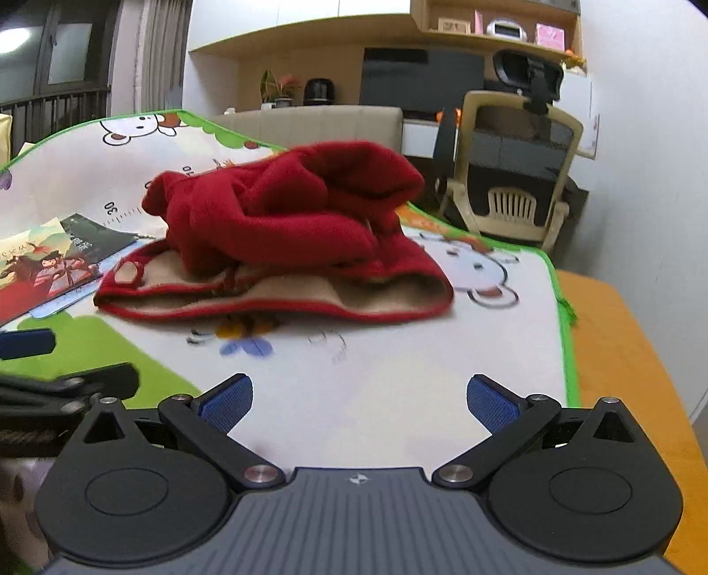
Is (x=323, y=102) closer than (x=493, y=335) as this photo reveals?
No

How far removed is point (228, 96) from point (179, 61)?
913mm

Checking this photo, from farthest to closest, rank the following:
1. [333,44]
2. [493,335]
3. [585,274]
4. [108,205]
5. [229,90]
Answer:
[229,90]
[333,44]
[585,274]
[108,205]
[493,335]

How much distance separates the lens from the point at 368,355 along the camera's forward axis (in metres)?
0.237

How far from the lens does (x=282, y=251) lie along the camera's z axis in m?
0.253

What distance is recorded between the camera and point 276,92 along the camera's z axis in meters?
1.615

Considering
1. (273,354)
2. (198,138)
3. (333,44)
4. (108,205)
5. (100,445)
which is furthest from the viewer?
(333,44)

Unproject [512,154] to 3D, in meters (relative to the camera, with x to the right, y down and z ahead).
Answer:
(0.551, -0.523, 1.001)

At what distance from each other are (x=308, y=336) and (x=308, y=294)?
3.4cm

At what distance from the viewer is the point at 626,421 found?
0.061 meters

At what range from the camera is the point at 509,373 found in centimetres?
22.2

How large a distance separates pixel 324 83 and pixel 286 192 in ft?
6.422

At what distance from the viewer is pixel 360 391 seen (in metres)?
0.203

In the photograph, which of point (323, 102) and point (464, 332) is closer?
point (464, 332)

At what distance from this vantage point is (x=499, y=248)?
547mm

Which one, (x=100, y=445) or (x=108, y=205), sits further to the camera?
(x=108, y=205)

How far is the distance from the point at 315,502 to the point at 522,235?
1226 mm

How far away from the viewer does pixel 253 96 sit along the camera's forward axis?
6.492ft

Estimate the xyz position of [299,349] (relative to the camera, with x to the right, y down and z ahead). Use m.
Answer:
(-0.043, 0.036, 0.239)

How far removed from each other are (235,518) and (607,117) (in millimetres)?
1625

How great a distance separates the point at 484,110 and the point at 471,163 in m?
0.205

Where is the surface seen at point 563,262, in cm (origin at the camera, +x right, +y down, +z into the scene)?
(109.1, -20.2, 150.1)

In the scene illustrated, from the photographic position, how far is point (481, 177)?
106.8 centimetres
